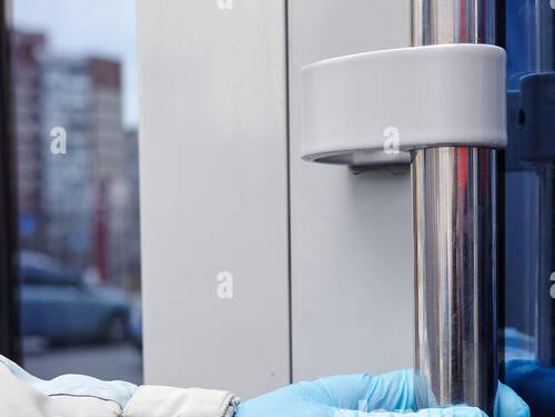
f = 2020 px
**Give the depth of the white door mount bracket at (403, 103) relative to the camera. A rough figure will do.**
87 cm

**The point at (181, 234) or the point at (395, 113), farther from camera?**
The point at (181, 234)

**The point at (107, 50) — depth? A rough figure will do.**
118 cm

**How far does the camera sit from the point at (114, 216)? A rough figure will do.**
115 cm

